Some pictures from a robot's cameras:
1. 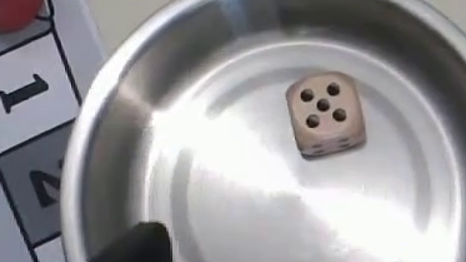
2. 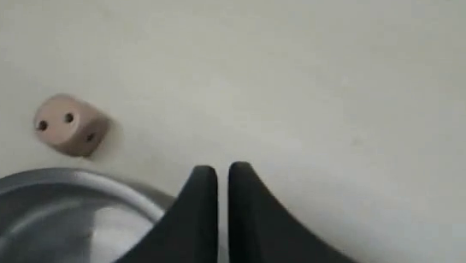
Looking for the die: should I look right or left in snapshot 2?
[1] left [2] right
[1]

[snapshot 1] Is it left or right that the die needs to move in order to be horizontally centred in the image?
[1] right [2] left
[2]

